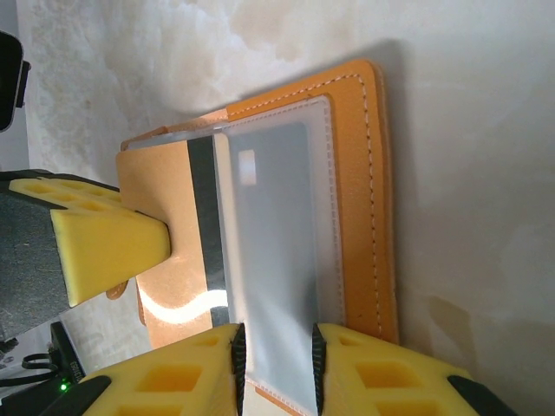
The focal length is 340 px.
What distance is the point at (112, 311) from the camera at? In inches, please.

10.1 inches

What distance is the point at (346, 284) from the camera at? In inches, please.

3.4 inches

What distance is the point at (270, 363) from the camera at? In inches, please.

4.4 inches

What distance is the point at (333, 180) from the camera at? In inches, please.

3.4 inches

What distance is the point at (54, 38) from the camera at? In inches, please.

10.9 inches

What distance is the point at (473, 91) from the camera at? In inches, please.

2.6 inches

